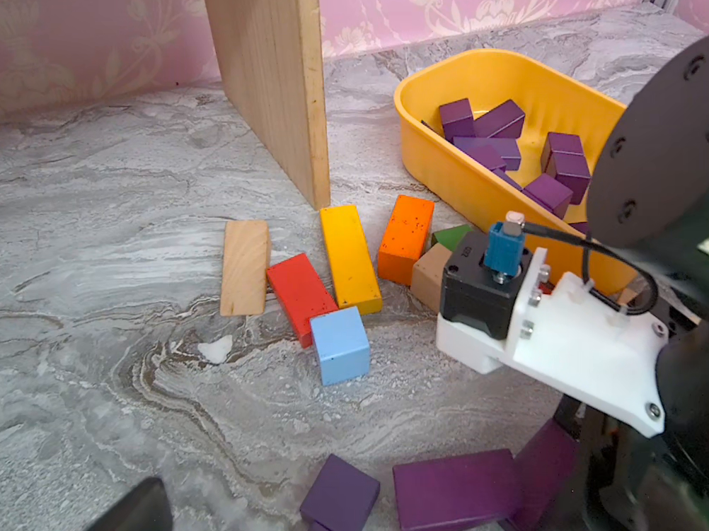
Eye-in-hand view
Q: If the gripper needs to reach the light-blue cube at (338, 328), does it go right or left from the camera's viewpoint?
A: Left
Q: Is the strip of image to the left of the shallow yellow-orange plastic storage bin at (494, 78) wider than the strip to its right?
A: Yes
